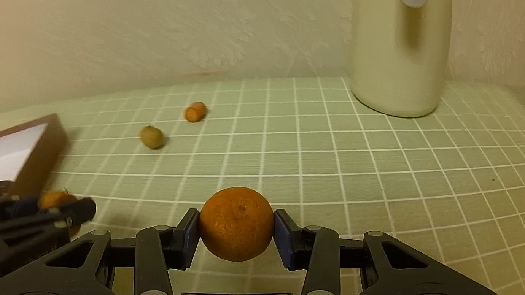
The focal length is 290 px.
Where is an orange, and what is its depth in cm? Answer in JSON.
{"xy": [236, 218], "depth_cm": 12.5}
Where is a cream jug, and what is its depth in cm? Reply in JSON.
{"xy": [401, 17], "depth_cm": 23.7}
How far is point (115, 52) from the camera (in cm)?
45.3
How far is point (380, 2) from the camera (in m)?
0.245
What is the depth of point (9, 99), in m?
0.541
